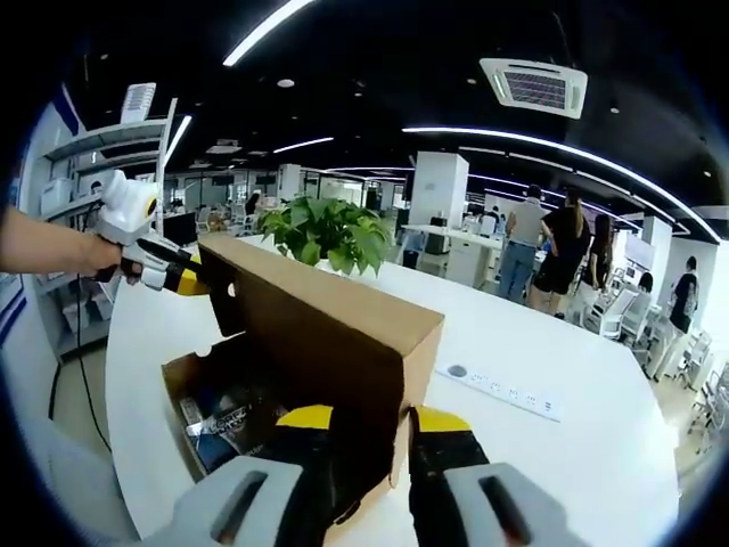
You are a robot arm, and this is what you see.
Can you see whether the spot at (468, 109) or the spot at (531, 161) is farther from the camera? -> the spot at (531, 161)
So how far away from us is the spot at (474, 155) in this picture? -> approximately 15.1 ft
Estimate the camera's range to the spot at (455, 394). -> approximately 1.3 ft
Which one is less deep in the scene, the spot at (214, 161) or the spot at (482, 131)? -> the spot at (482, 131)
Could you estimate how far the spot at (482, 172) is from the camera? -> approximately 17.4 ft
Estimate, in the real 3D scene, the distance from the spot at (482, 131) to the spot at (474, 155). -> approximately 6.0 ft
